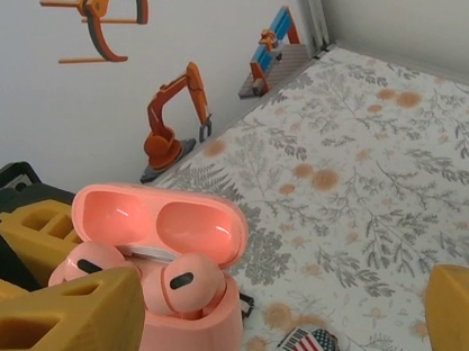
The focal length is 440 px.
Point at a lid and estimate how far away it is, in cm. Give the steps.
Position in the image: (160, 221)
Endpoints: (155, 251), (165, 189)
Span in the image = sqrt((165 - 155)^2 + (251 - 189)^2) = 63 px
Real span: about 1.9 cm
Distance = focal length * real span / span in the image = 440 * 1.9 / 63 = 13.3 cm
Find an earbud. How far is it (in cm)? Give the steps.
Position in the image: (187, 286)
Endpoints: (171, 263), (199, 318)
Span in the image = sqrt((199 - 171)^2 + (318 - 263)^2) = 62 px
Real span: about 1.7 cm
Distance = focal length * real span / span in the image = 440 * 1.7 / 62 = 12.1 cm
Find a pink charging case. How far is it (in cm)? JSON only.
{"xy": [115, 213], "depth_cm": 14.0}
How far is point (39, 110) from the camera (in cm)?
64.6
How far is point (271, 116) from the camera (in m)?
0.784
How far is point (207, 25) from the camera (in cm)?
78.3
